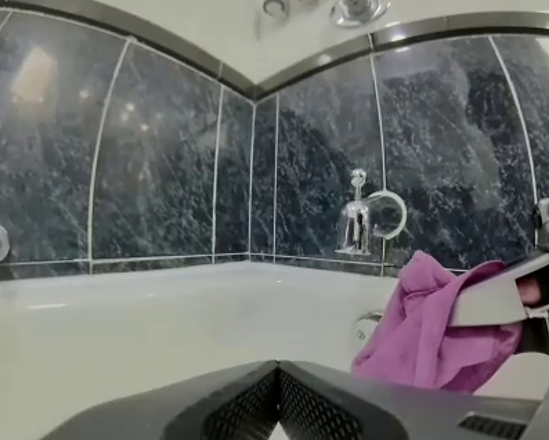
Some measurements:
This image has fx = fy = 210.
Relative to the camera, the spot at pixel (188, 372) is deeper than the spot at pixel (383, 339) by 10.6cm.
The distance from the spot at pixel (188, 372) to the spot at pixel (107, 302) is 16.5cm.
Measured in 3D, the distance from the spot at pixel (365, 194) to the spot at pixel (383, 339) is 24.7cm.
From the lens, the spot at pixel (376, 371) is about 13.7cm away.
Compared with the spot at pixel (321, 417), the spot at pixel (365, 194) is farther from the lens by 28.3cm.
